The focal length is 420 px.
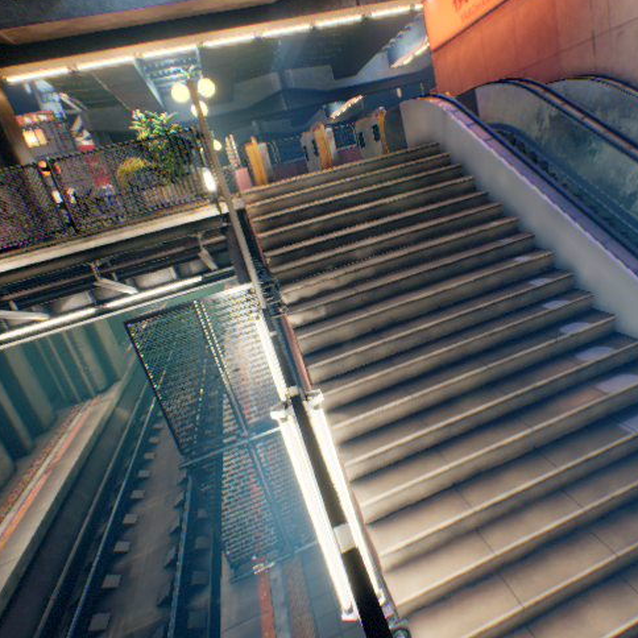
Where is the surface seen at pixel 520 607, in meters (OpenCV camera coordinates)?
(1.77, 2.50, 3.64)

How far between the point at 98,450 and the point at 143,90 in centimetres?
2253

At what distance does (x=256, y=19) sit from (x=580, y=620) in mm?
20242

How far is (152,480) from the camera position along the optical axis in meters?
13.7

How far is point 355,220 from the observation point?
709 centimetres

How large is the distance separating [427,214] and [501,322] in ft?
8.00

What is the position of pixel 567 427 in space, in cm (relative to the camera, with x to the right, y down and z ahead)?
(284, 123, 461)

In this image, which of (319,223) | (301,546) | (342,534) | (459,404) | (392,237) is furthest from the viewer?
(301,546)

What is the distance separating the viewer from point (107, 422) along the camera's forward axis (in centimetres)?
1674

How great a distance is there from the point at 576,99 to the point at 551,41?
77.4 inches

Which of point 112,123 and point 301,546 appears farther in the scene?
point 112,123

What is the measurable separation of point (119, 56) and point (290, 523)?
59.2 ft

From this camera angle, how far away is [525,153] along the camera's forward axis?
843cm

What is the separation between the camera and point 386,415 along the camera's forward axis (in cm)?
492

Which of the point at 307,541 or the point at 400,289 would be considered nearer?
the point at 400,289

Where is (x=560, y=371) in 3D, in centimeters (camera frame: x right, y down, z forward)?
(293, 62, 486)

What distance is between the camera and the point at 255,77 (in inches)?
1393

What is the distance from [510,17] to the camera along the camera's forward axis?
10.7m

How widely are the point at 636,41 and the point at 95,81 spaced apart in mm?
30187

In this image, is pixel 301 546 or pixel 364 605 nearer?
pixel 364 605

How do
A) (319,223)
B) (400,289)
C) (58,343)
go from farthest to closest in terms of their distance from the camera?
(58,343) > (319,223) > (400,289)

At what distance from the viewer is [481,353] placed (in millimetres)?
5297

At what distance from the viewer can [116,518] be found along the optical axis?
12.2 metres
